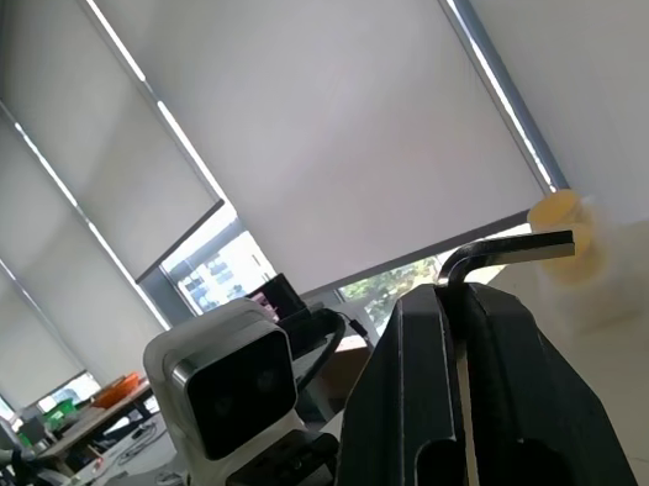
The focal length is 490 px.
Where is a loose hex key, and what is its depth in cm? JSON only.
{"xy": [506, 252], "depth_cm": 9.9}
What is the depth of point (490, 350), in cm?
7.1
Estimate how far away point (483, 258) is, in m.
0.098
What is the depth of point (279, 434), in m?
0.195
